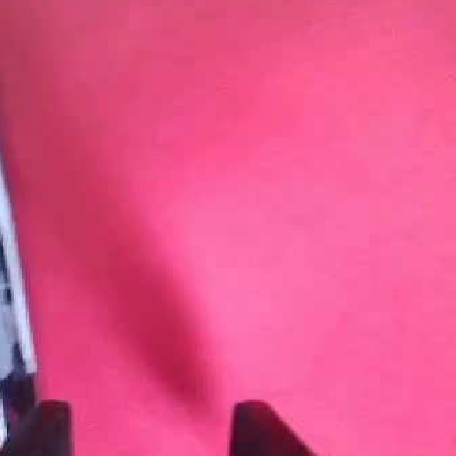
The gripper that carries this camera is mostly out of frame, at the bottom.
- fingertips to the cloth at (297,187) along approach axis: 2.5 cm
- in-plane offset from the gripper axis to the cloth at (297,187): 2.7 cm right, 4.2 cm up
